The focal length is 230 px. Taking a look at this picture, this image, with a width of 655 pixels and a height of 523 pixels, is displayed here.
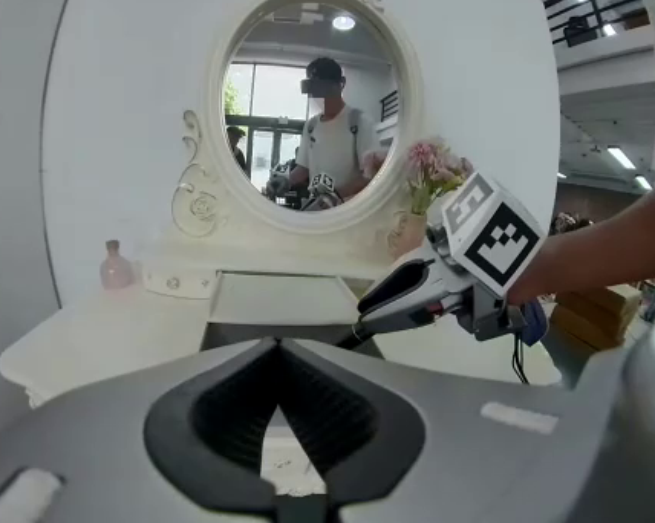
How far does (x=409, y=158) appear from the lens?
465mm

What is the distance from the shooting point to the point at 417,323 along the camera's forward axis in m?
0.24

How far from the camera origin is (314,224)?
1.820 ft

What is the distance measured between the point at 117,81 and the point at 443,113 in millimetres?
873

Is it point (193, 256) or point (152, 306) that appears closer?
point (152, 306)

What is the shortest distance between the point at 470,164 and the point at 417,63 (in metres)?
0.30

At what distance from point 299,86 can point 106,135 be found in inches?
20.51

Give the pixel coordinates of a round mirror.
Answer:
(314, 103)

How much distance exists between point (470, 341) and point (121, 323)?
27.45 inches

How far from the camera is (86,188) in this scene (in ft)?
1.30

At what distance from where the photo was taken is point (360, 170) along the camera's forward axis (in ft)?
1.87

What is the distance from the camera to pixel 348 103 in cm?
50.6

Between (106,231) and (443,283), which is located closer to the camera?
(443,283)

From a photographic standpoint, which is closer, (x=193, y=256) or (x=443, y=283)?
(x=443, y=283)

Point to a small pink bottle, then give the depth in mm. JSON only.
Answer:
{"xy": [115, 266], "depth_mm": 379}

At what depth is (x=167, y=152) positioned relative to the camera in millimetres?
414

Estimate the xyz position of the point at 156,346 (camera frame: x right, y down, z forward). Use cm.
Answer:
(-26.1, 14.5, 29.6)

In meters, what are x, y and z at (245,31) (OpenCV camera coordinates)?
(-0.163, -0.543, 0.365)

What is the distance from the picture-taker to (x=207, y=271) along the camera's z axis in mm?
424
